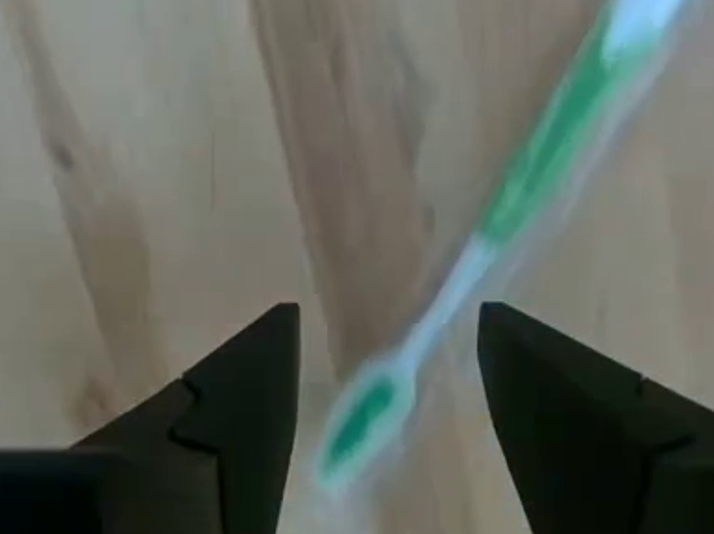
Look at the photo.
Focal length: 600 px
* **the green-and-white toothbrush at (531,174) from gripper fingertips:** 2 inches
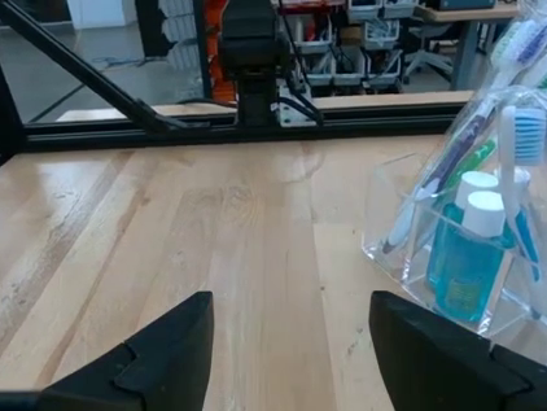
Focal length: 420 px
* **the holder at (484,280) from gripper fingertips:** 9 inches
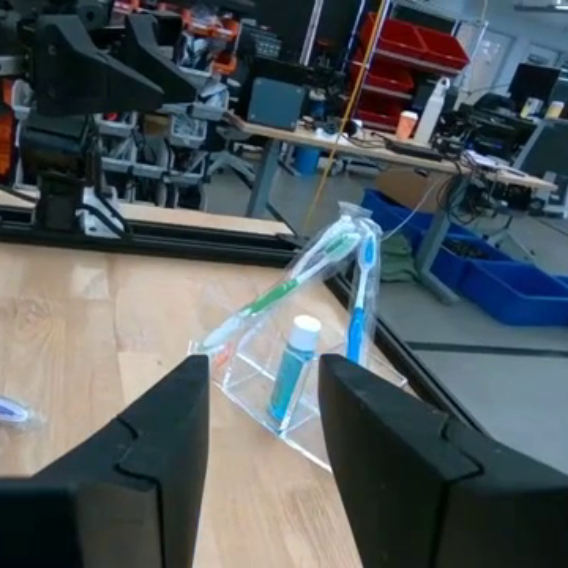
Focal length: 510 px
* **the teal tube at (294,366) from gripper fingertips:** 12 inches
